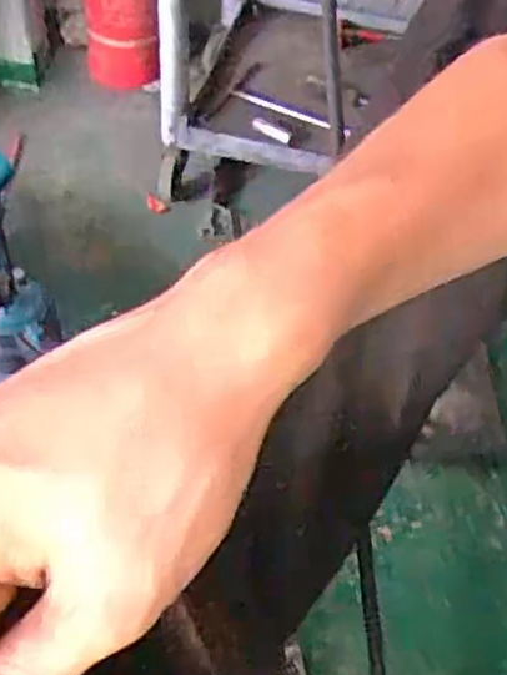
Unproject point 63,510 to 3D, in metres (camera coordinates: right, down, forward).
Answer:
(-0.041, 0.037, 0.180)

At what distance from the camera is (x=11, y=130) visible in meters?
1.49

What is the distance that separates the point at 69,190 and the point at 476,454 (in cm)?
70.6

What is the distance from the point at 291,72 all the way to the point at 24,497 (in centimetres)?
135.1

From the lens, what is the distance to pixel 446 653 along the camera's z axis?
873mm

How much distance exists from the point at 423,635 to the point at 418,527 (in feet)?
0.49

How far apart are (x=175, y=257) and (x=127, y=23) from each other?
0.47 meters

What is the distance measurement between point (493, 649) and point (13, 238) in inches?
34.75

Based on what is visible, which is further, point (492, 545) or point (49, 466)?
point (492, 545)

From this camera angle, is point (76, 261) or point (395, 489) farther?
point (76, 261)

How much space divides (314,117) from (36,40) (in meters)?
0.51

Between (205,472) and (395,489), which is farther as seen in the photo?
(395,489)

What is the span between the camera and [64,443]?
0.608 feet

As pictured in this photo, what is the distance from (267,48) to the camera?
1.50m

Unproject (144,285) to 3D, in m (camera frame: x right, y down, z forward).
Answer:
(-0.178, -0.085, 1.390)

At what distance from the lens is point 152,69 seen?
1.63m

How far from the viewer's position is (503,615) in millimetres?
905

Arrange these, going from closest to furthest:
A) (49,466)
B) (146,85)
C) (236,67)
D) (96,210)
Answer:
1. (49,466)
2. (96,210)
3. (236,67)
4. (146,85)

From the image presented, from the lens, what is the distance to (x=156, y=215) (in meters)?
1.35

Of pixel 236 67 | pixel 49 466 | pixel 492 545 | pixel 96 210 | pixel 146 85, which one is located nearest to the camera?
pixel 49 466

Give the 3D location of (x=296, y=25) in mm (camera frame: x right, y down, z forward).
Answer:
(88, -614, 1662)

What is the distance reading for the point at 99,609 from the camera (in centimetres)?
18.2

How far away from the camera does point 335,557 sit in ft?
3.14
